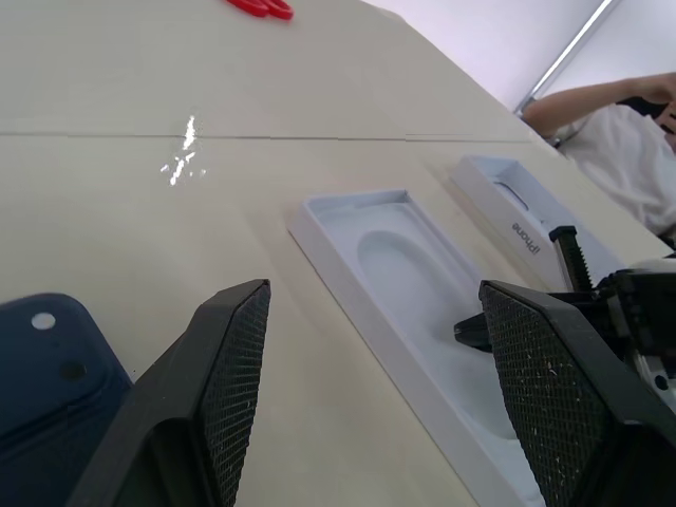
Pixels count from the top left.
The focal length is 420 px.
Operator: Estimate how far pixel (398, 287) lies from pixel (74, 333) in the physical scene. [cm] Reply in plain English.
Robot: About 16.4 cm.
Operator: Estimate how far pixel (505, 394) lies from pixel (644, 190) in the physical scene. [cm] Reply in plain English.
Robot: About 107.0 cm.
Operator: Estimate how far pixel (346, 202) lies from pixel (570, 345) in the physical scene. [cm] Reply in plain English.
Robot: About 19.8 cm.
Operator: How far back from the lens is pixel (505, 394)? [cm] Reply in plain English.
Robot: I'd estimate 9.1 cm.
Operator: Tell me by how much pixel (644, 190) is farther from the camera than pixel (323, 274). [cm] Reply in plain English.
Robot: That's about 69.3 cm.
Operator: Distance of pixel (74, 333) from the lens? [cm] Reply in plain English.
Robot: It's about 13.3 cm away.
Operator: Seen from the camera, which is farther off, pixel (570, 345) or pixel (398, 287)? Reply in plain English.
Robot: That's pixel (398, 287).
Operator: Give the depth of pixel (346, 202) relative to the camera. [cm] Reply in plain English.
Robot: Looks like 25.7 cm.
